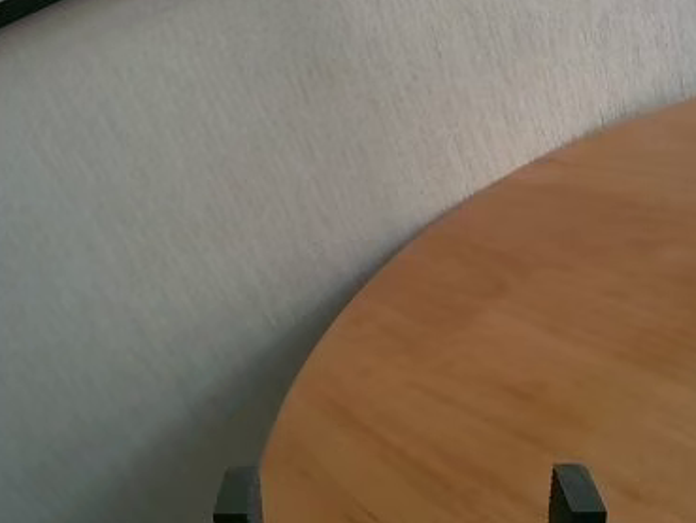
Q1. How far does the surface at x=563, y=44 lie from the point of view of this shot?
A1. 21 in

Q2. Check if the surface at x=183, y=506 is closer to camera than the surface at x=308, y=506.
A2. no

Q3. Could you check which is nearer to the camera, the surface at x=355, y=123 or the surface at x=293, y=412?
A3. the surface at x=293, y=412

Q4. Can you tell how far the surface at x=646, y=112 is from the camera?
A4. 23 in

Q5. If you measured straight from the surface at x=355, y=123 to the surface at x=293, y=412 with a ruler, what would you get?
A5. 8 in

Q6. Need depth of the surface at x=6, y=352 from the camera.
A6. 19 in

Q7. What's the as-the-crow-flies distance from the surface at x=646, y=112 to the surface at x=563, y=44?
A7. 4 in

